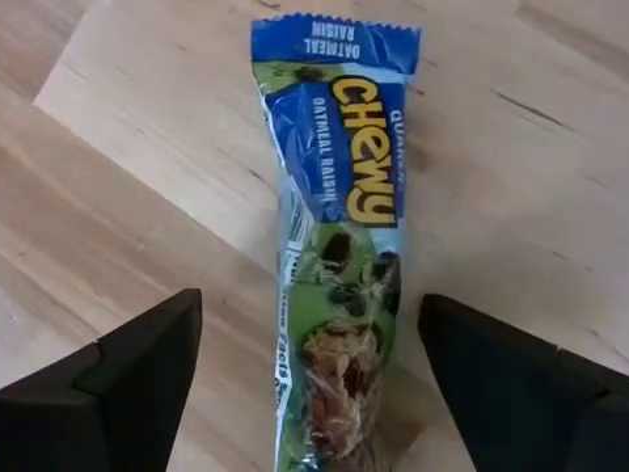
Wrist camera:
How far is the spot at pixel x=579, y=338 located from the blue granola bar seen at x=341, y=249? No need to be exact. around 7cm
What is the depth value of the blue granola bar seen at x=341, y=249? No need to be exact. around 9cm
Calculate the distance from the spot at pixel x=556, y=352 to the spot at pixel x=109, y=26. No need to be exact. around 13cm
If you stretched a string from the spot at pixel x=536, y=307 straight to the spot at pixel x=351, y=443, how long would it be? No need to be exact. around 6cm
